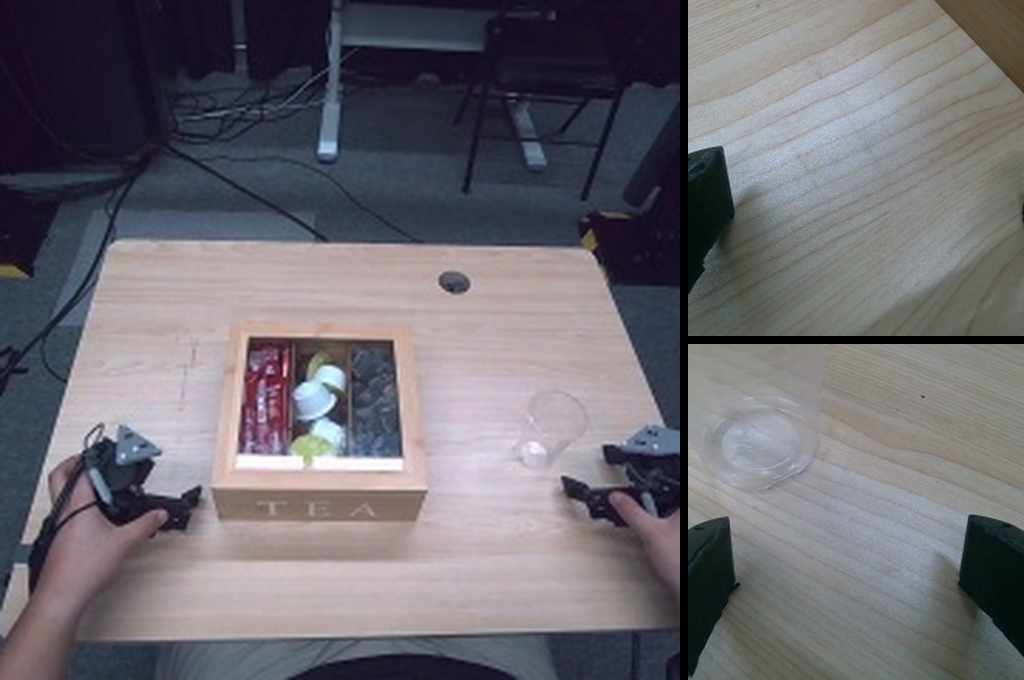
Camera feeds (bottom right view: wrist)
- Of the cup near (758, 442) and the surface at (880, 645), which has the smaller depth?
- The surface at (880, 645) is in front.
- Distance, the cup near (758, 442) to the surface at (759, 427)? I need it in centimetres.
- About 0.9 centimetres.
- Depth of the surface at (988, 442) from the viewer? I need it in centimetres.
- 13.9 centimetres from the camera.
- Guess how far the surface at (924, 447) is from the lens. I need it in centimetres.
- Around 13.5 centimetres.
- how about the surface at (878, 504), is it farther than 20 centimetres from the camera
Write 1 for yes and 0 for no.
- 0
